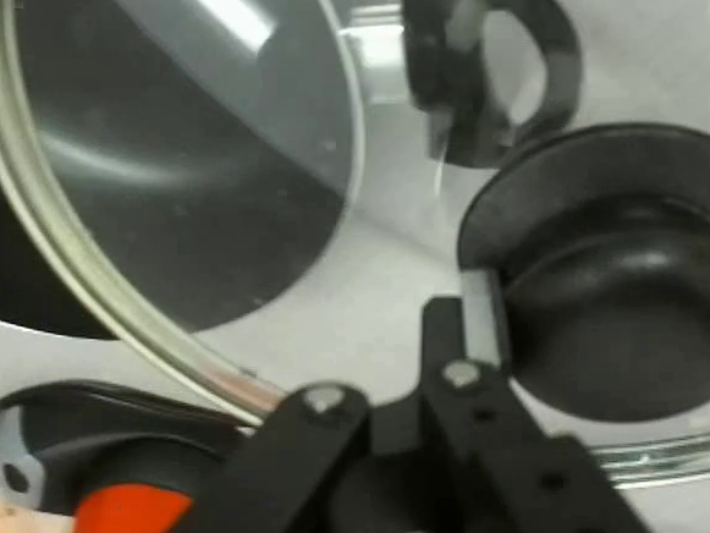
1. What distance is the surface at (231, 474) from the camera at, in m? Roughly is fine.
0.11 m
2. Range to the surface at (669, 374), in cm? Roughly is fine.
15 cm
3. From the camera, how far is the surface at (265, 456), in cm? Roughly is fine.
11 cm
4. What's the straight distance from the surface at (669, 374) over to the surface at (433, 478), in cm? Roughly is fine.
6 cm
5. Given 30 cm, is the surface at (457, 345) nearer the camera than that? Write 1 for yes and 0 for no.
1
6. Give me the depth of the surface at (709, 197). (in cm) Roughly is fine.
15 cm
